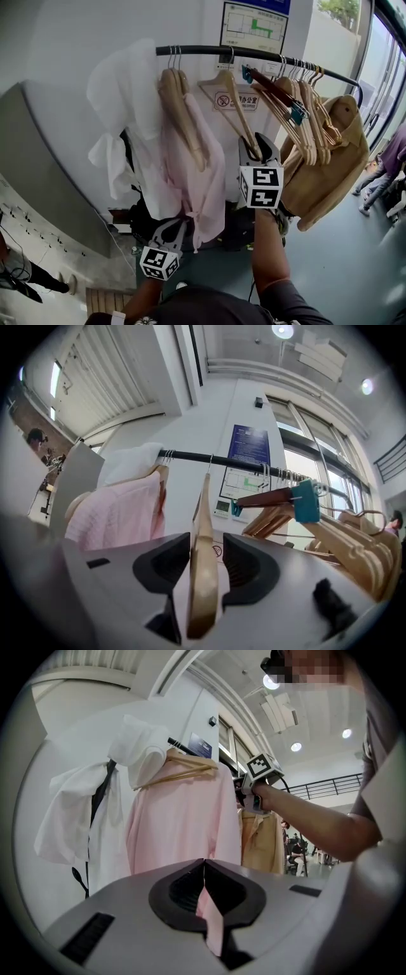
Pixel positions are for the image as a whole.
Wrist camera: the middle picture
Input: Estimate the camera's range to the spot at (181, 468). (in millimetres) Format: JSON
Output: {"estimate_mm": 655}
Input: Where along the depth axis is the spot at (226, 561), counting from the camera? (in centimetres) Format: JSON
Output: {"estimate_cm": 9.9}
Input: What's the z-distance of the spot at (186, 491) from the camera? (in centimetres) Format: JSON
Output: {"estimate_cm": 58.5}
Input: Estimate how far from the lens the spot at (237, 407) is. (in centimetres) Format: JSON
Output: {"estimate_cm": 92.7}
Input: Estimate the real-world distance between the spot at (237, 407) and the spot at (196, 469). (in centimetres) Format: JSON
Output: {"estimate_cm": 101.0}
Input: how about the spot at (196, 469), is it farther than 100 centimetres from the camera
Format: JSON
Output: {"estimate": false}
